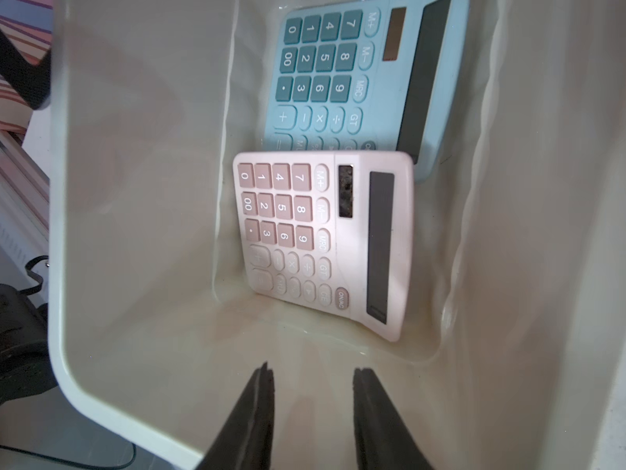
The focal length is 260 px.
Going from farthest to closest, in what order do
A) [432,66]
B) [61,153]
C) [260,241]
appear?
[260,241], [432,66], [61,153]

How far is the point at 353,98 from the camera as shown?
207 millimetres

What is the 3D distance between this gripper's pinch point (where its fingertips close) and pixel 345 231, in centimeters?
11.5

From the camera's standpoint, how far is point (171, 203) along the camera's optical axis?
19.2 cm

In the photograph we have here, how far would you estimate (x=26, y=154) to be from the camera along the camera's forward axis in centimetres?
39.4

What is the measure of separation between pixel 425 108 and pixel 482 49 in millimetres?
59

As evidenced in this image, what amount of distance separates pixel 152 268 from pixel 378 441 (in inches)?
6.90

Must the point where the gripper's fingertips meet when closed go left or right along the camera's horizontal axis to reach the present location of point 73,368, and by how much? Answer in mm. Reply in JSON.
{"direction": "left", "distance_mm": 131}

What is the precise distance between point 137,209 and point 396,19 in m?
0.218

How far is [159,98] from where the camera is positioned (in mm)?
172

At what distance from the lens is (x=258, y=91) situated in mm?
251

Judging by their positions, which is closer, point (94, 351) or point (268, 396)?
point (268, 396)

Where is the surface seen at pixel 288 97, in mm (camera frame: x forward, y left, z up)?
(232, 21, 113)

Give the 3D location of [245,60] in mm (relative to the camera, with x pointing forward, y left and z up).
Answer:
(234, 60, 145)

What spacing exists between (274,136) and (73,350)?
195mm

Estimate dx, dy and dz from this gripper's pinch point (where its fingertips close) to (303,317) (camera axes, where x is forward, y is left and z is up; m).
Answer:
(0.133, 0.011, -0.016)

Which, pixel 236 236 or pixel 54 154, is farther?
pixel 236 236

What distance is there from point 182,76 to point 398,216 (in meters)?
0.173

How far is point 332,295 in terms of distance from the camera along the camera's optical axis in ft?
0.697

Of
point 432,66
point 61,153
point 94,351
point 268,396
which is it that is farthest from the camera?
point 432,66

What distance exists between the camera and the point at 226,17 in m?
0.212

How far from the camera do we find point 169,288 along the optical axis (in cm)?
19.7

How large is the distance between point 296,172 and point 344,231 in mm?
56

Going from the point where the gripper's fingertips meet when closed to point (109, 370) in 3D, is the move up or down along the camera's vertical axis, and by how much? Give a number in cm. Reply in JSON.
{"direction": "down", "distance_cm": 2.1}

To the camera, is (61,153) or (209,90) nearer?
(61,153)

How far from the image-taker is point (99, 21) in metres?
0.135

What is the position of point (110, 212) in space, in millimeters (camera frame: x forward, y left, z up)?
(156, 118, 12)
